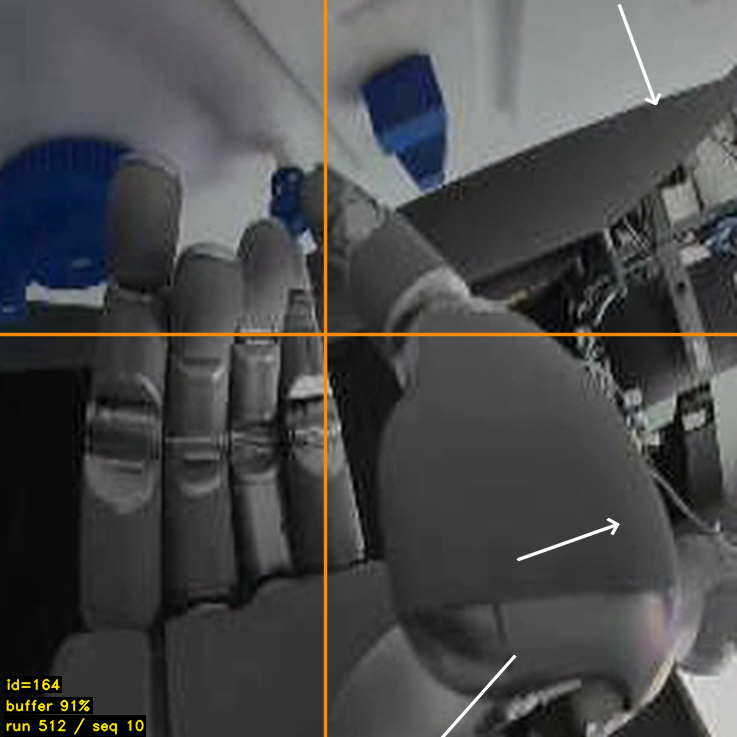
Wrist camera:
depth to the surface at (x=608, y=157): 254mm
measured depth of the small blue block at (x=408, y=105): 97mm
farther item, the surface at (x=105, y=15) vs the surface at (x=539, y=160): the surface at (x=539, y=160)
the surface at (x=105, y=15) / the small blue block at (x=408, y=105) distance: 79mm
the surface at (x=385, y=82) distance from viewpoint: 98mm
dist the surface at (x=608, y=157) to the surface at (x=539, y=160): 85mm
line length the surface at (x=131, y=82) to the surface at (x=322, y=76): 52mm
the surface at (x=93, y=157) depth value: 86mm
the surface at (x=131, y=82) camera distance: 77mm
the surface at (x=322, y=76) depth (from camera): 96mm
